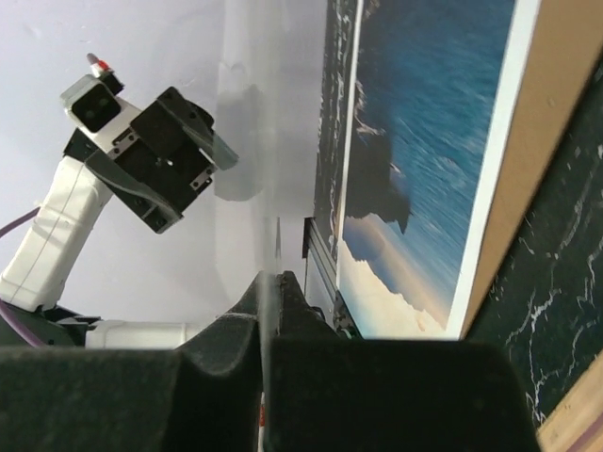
Along the camera's viewing axis, the spot at pixel column 33, row 304 is four hundred forty-five millimetres out.
A string stretched from the spot at pixel column 301, row 242 to the spot at pixel column 321, row 283 would measure one hundred sixteen millimetres.
Measured from the camera, the spot at pixel column 545, row 371 is two hundred thirty-four millimetres away.
The real-world distance between the spot at pixel column 82, row 337 and the spot at pixel column 387, row 191 is approximately three hundred seventy-three millimetres.
The distance from the camera to the spot at pixel column 321, row 283 minus the distance to the spot at pixel column 515, row 151 comes out to four hundred eighty-three millimetres.
From where the picture was taken, the spot at pixel column 387, row 191 is about four hundred twenty-three millimetres away.
